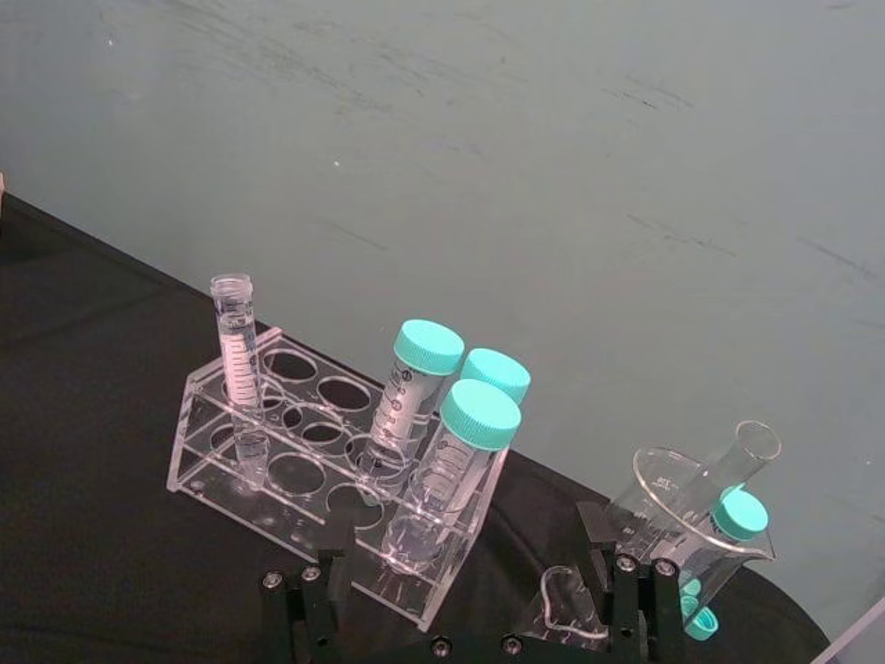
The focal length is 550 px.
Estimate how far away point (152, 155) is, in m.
0.83
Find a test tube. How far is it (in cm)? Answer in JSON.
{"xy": [231, 289], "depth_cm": 24.9}
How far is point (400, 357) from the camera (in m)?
0.27
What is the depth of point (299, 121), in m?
0.75
